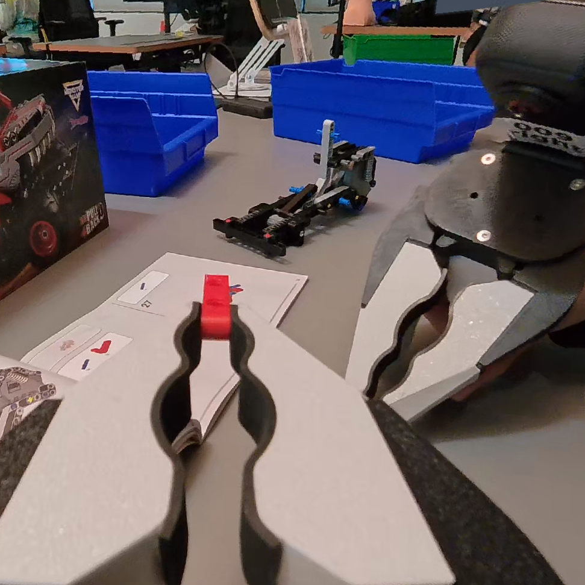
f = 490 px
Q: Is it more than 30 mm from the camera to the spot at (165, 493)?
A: Yep
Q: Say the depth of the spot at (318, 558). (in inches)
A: The camera is 2.5 in from the spot at (318, 558).
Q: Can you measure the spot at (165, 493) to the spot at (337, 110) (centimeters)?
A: Estimated: 78.4 cm.
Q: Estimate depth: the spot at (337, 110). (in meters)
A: 0.794 m or so.
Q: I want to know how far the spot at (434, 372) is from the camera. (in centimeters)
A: Estimated at 23.2 cm.
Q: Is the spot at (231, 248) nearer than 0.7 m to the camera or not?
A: Yep
